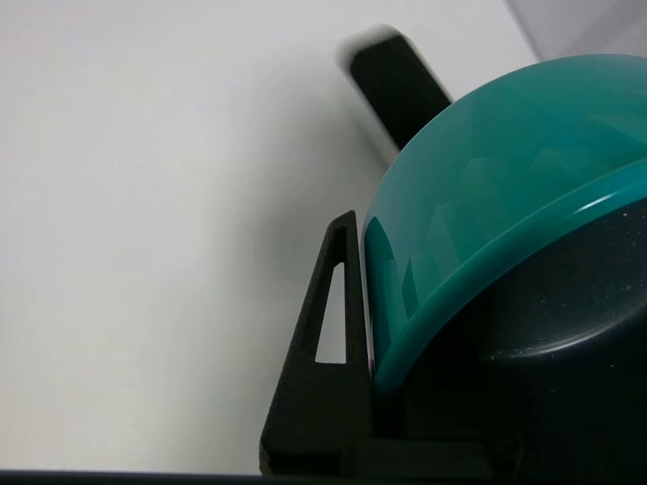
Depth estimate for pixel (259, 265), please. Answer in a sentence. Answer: Along the camera's viewing axis, pixel (259, 265) is 0.305 m out.
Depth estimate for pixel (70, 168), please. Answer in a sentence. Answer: Along the camera's viewing axis, pixel (70, 168) is 0.291 m out.
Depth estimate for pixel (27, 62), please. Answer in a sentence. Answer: Along the camera's viewing axis, pixel (27, 62) is 0.303 m out.
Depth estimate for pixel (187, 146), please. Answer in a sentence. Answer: Along the camera's viewing axis, pixel (187, 146) is 0.316 m out.
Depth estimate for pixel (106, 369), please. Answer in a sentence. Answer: Along the camera's viewing axis, pixel (106, 369) is 0.263 m out.
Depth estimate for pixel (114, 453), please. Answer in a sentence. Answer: Along the camera's viewing axis, pixel (114, 453) is 0.252 m out.
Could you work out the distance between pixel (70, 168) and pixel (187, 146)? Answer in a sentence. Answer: The straight-line distance between pixel (70, 168) and pixel (187, 146) is 0.077 m.
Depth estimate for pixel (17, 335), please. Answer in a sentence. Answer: Relative to the camera, pixel (17, 335) sits at a depth of 0.257 m.
